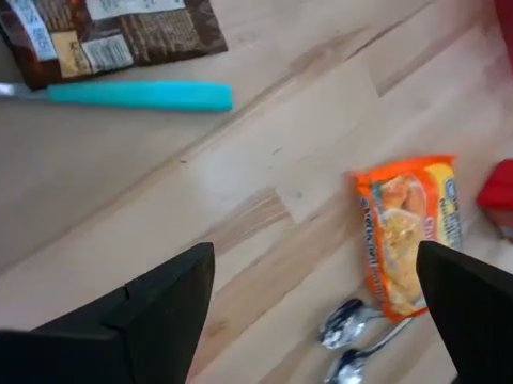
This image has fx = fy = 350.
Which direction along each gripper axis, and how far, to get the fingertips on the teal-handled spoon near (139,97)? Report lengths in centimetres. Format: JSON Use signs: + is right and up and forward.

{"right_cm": -10.1, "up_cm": 3.9, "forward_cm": 12.4}

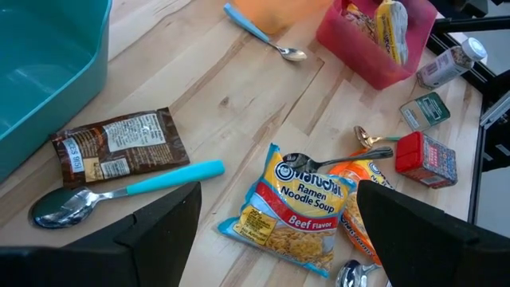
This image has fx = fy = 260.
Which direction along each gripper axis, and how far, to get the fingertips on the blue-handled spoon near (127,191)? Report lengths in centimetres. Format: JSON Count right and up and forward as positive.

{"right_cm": -14.4, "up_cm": -7.9, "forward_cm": 13.5}

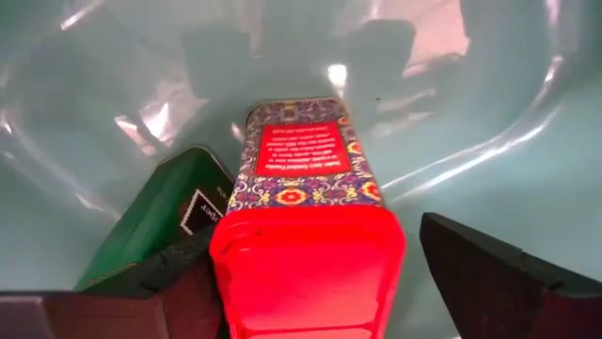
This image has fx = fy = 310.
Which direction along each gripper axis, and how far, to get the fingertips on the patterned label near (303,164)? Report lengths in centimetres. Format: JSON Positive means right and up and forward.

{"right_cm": -1.0, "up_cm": 2.6, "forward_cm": -1.0}

